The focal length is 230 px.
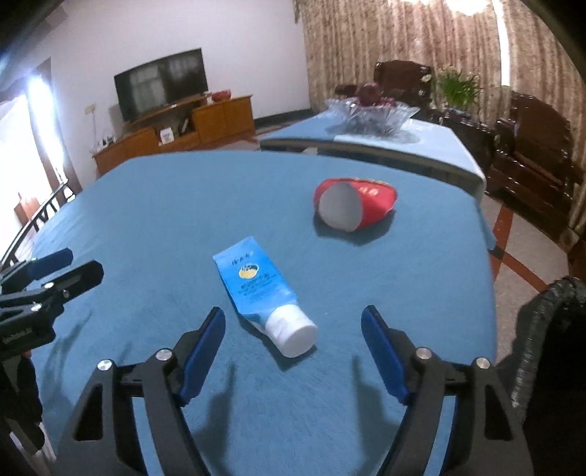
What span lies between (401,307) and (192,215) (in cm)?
28.1

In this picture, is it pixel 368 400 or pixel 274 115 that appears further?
pixel 274 115

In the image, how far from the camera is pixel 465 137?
1.349 metres

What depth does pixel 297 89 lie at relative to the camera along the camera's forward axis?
3090mm

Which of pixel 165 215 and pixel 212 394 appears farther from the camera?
pixel 165 215

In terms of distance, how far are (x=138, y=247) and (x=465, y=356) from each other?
0.373 metres

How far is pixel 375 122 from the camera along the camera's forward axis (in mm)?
480

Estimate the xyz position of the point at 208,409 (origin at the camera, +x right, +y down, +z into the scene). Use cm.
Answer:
(-5.5, 10.5, 11.2)

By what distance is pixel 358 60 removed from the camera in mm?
2178

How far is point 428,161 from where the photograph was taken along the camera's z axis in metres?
0.394

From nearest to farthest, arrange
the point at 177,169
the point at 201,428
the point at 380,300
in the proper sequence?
the point at 201,428, the point at 380,300, the point at 177,169

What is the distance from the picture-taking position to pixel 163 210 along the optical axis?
1.056 feet

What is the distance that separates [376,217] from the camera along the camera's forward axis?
21.6 centimetres

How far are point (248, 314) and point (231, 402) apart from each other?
63 mm

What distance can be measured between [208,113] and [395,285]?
286.0cm

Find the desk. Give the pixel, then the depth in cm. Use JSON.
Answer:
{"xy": [147, 205], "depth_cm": 34.9}

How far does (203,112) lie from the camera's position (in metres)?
2.181

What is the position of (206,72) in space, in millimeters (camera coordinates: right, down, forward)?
(-1149, -2349, 2131)
